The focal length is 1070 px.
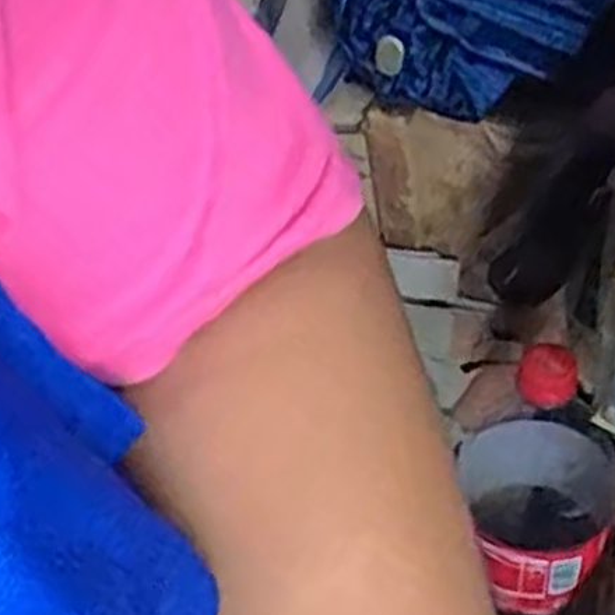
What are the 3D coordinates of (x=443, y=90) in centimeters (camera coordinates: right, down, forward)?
(7.0, -11.1, 54.2)

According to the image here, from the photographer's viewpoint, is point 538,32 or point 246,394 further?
point 538,32

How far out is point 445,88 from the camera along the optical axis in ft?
1.77

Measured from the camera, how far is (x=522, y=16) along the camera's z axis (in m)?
0.53

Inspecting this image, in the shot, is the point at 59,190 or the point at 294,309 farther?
the point at 294,309

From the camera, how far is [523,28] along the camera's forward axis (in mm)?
526

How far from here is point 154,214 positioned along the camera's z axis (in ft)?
0.75

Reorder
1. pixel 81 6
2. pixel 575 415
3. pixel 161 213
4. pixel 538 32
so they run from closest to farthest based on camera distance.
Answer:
pixel 81 6
pixel 161 213
pixel 538 32
pixel 575 415

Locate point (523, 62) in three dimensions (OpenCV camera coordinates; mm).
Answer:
(107, -122, 527)

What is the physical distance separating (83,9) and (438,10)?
34.6 centimetres

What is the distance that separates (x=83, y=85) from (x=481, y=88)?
35.7 centimetres

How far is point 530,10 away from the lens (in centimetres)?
52.6

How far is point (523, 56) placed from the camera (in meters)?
0.53

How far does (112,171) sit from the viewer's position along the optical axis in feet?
0.73

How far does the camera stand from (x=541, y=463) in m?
0.67

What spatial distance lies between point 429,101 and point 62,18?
0.37m

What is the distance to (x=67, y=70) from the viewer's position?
0.675ft

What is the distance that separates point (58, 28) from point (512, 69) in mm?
369

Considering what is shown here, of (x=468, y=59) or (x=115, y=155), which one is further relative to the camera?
(x=468, y=59)

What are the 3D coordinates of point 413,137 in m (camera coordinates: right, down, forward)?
(0.056, -0.091, 0.567)

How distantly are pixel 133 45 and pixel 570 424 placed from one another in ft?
1.55

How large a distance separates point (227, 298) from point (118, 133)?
0.05 m

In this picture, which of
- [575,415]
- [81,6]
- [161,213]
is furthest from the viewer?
[575,415]
